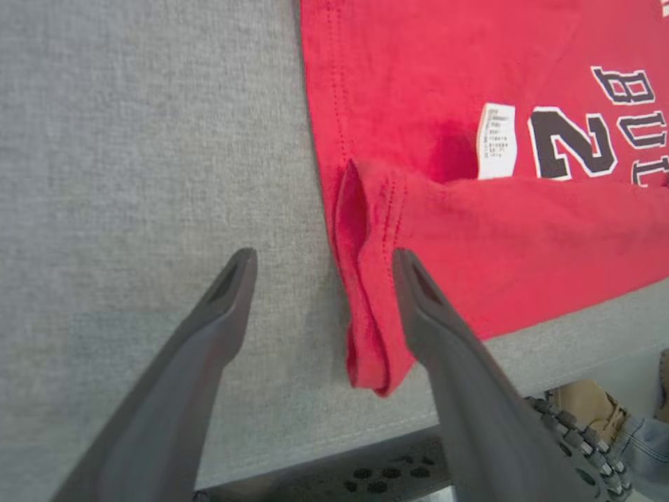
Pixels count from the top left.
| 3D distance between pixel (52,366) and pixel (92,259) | 38 millimetres |
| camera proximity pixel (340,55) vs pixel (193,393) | pixel (193,393) |
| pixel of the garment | (495,229) |
